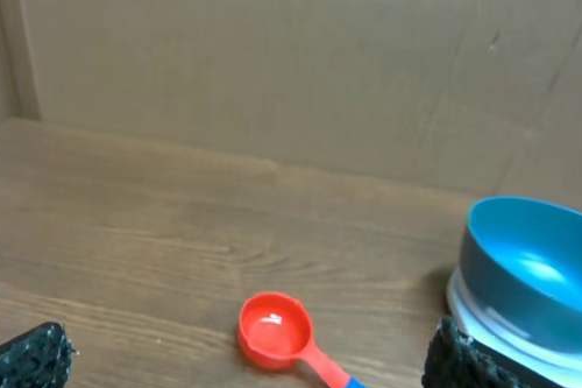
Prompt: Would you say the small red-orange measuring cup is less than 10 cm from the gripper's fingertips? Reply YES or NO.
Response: NO

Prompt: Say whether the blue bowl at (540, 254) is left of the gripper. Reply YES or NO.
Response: NO

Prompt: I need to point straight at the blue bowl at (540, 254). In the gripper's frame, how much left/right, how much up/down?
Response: 30.9 cm right, 14.8 cm down

